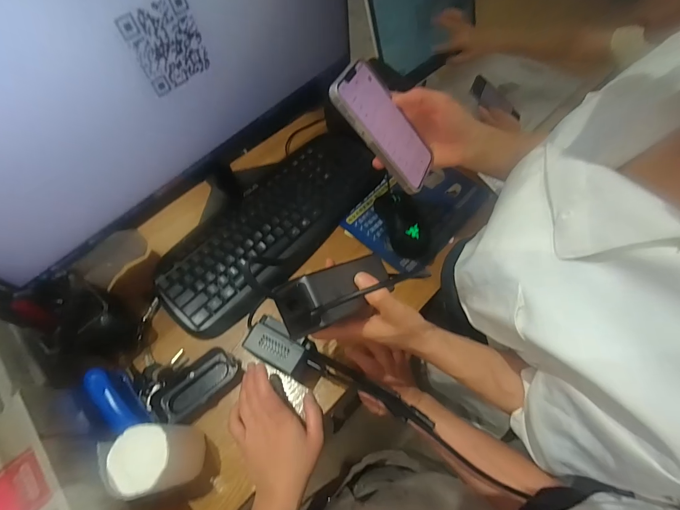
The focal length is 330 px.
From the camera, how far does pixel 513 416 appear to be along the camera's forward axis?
1.214ft

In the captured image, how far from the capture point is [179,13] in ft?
1.170

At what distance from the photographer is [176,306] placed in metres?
0.470

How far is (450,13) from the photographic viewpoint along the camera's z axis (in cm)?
66.7

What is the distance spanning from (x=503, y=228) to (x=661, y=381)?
0.180 meters

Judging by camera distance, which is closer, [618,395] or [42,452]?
[618,395]

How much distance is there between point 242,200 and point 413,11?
1.900ft

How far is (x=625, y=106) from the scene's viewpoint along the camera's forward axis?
313mm

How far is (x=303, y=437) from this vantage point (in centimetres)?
38.5

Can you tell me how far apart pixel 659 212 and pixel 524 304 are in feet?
0.384

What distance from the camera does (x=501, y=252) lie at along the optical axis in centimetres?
34.0

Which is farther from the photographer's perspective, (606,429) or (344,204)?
(344,204)

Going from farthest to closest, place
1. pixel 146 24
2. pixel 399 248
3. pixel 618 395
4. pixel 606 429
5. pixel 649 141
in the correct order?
pixel 399 248 → pixel 146 24 → pixel 649 141 → pixel 606 429 → pixel 618 395

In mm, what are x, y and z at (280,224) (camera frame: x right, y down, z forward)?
(-96, -50, 531)

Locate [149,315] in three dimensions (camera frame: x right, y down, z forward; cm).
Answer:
(-28.4, 9.1, 48.9)

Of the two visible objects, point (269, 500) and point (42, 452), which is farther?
point (269, 500)

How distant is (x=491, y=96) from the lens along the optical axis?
860 millimetres

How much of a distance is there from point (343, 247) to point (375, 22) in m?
0.474

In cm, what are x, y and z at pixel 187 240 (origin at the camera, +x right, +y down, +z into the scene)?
(-24.1, -2.4, 51.9)

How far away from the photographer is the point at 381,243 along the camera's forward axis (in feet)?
1.758

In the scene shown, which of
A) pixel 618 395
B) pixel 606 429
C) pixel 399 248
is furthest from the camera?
pixel 399 248

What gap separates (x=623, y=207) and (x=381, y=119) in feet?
0.758

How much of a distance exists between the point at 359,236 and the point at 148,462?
0.393m
